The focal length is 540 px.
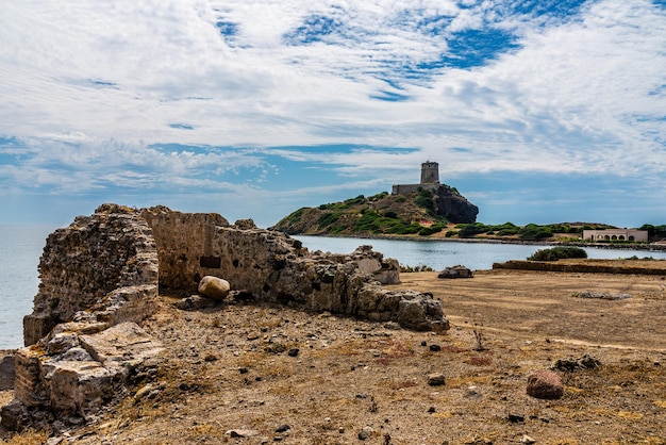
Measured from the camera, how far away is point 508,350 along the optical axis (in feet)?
28.2

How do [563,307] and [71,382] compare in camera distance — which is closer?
[71,382]

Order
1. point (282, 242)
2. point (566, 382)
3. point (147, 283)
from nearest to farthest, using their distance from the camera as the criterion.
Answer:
1. point (566, 382)
2. point (147, 283)
3. point (282, 242)

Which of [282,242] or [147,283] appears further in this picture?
[282,242]

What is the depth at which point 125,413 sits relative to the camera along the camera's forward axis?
688 centimetres

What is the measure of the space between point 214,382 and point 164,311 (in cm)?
409

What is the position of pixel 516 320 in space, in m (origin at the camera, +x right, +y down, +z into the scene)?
(4.10, 2.20, 12.09)

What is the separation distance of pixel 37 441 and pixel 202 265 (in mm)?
6864

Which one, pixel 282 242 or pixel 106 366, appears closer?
pixel 106 366

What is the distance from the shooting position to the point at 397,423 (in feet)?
18.9

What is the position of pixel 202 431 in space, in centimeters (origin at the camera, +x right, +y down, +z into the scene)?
(-143, 229, 593)

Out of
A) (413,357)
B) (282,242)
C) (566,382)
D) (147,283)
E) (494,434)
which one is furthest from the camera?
(282,242)

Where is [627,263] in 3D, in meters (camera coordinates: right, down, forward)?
(14.73, 2.05, 27.09)

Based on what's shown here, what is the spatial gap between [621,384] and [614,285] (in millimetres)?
13696

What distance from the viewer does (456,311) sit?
13.6 m

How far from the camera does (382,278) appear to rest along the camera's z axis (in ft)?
65.5

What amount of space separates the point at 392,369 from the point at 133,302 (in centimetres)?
511

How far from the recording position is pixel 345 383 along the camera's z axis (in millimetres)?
7117

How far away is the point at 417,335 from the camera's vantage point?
31.7ft

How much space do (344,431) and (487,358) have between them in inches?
131

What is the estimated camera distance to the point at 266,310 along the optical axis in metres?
11.5

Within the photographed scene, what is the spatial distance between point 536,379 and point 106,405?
5.51 metres

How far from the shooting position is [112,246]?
12.2m
